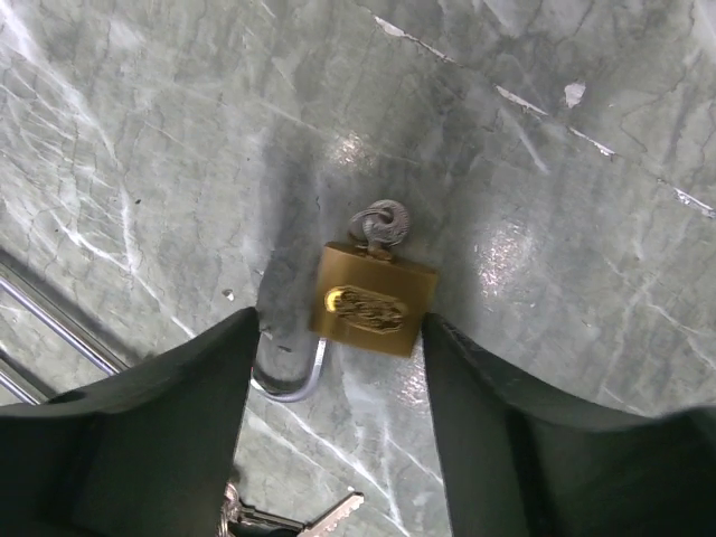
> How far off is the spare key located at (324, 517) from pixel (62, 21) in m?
0.203 metres
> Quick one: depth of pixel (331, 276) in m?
0.140 metres
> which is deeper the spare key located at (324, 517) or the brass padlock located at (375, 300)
The spare key
